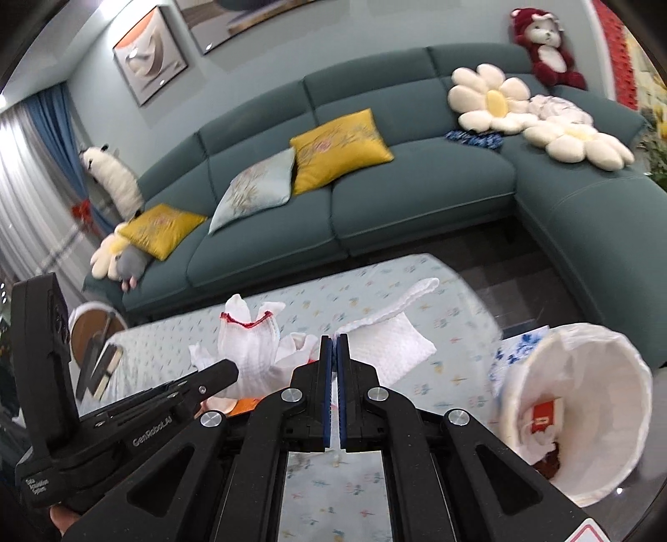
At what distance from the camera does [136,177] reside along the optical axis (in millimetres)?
1467

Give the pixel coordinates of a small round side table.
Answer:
(92,329)

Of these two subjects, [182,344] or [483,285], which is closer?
[182,344]

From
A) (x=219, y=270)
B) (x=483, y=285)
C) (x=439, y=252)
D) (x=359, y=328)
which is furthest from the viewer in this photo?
(x=439, y=252)

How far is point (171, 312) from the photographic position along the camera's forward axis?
1.20 metres

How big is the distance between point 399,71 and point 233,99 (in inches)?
38.25

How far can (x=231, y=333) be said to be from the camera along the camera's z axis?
0.18 m

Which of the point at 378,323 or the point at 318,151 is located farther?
the point at 318,151

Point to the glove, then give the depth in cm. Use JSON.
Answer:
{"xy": [250, 342], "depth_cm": 18.0}

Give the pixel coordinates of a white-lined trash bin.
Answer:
(592, 375)

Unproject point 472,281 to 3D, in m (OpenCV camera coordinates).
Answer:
(0.541, 0.003, 0.917)

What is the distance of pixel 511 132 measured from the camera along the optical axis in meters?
0.82

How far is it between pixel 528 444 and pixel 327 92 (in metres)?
1.54

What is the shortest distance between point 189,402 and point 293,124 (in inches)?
56.21

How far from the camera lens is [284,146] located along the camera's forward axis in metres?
1.22

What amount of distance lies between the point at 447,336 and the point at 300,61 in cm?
154.1

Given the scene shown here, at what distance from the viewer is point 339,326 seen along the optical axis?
0.44 metres

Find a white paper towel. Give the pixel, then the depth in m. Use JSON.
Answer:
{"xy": [388, 342], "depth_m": 0.150}

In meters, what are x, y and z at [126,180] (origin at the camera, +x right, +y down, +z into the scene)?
(-1.627, -0.780, 1.414)

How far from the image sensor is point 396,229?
2.782ft

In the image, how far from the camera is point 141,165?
4.634 feet
